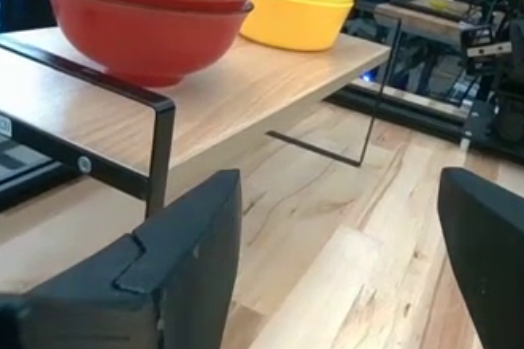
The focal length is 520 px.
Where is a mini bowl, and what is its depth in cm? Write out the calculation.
Pixel: (153, 45)
Opposite edges: (58, 22), (225, 50)
Size in the image = sqrt((225 - 58)^2 + (50 - 22)^2) = 169 px
Actual size: about 9.0 cm
Depth = focal length * actual size / size in the image = 520 * 9.0 / 169 = 27.7 cm
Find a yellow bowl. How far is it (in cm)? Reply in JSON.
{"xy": [289, 23], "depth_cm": 44.1}
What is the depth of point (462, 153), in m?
0.714
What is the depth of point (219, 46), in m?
0.292
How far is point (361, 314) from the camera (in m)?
0.374
